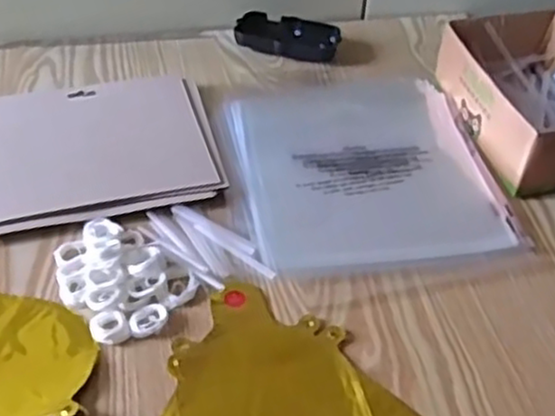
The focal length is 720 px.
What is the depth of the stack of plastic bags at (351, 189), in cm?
64.3
